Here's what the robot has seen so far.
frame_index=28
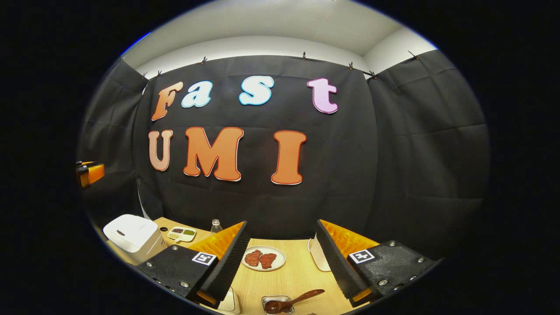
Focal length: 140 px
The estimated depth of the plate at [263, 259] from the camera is 18.1 inches.
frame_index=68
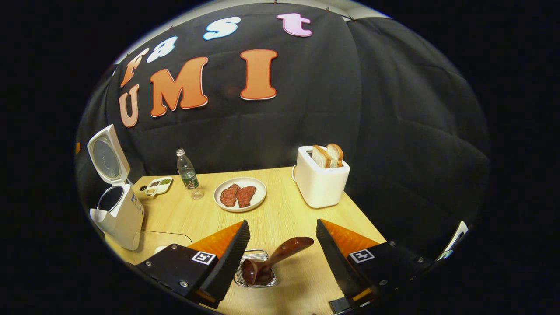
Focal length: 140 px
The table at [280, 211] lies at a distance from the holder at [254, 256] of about 7.7 inches.
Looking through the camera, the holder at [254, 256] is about 10.4 inches away.
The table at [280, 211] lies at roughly 17.0 inches from the camera.
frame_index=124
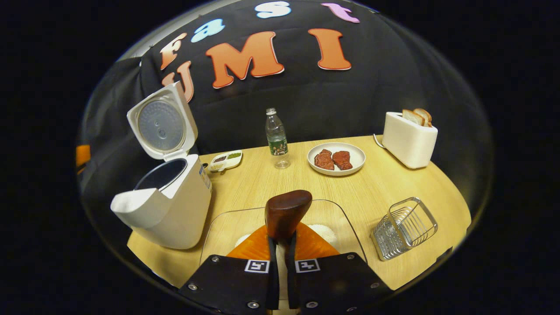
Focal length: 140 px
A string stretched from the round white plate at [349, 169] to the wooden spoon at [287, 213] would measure 14.8 inches.
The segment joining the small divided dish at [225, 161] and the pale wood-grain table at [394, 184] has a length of 26.5 inches.
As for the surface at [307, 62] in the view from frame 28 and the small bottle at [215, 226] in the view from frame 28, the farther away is the surface at [307, 62] in the view from frame 28.
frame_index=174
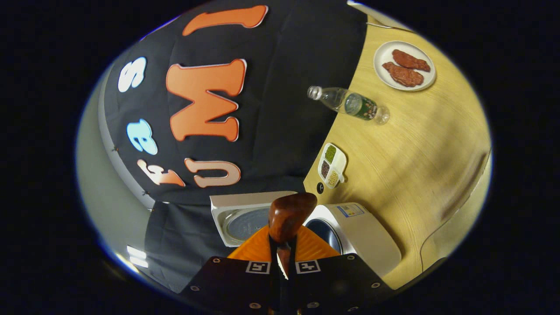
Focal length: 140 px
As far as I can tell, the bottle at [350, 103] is 9.8 inches from the camera.
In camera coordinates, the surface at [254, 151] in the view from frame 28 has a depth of 27.5 inches.
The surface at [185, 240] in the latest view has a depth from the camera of 25.7 inches.
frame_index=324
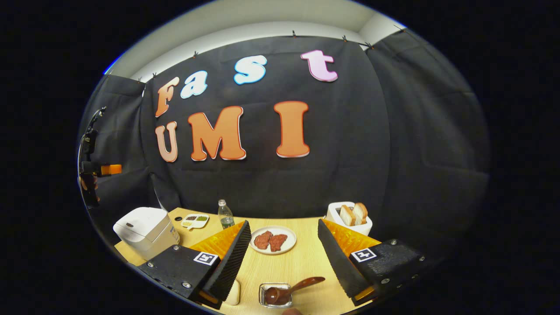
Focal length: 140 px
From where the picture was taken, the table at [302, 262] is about 14.4 inches away.
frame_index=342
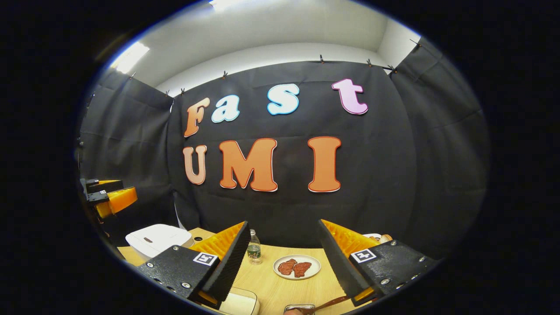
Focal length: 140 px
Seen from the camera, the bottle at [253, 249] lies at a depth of 18.3 inches.
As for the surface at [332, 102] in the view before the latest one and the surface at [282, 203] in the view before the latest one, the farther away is the surface at [282, 203] in the view before the latest one.
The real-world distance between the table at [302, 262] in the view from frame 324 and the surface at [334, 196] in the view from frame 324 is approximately 17.1 inches.
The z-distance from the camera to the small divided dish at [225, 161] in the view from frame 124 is 24.6 inches.
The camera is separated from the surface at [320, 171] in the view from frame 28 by 28.2 inches.
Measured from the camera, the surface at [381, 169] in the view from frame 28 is 27.1 inches away.
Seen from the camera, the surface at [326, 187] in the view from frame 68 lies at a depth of 15.1 inches.
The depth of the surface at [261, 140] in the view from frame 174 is 22.5 inches.
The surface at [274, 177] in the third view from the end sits 29.4 inches from the camera.
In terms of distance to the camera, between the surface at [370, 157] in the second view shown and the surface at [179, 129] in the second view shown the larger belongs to the surface at [370, 157] in the second view shown.
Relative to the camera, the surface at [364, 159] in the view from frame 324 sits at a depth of 25.6 inches.
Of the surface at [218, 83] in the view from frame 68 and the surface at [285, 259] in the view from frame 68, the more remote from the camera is the surface at [218, 83] in the view from frame 68.
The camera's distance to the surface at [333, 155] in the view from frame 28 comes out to 28.3 inches.
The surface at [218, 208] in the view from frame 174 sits 8.4 inches from the camera.
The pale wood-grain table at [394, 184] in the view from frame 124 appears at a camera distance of 11.9 inches.
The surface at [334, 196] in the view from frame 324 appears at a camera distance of 27.3 inches.
